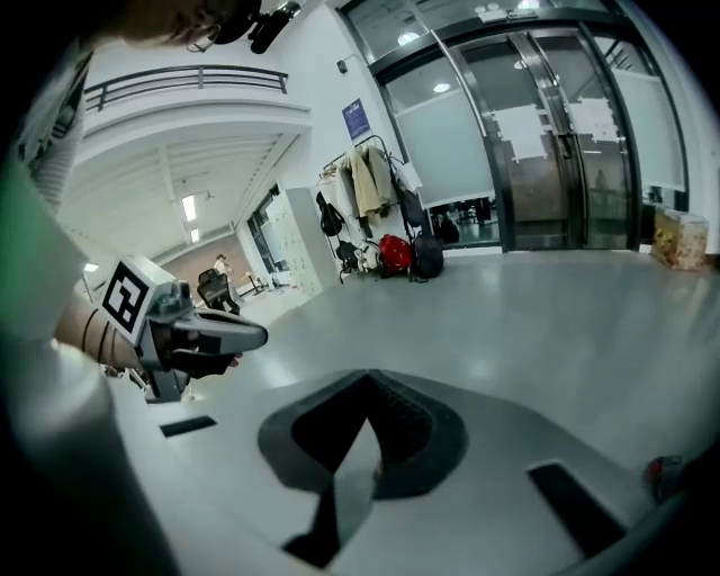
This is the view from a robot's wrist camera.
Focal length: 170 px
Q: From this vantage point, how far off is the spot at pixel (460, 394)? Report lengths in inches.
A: Roughly 21.6 inches from the viewpoint.
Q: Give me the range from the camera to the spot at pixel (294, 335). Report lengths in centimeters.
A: It's roughly 139.7 centimeters from the lens.
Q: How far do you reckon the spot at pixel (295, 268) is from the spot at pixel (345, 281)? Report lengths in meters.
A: Somewhere around 1.239 meters.
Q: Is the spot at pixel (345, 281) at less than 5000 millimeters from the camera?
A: yes
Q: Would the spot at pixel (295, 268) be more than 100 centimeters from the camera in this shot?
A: yes
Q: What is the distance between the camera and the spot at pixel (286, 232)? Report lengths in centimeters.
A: About 269.5 centimeters.
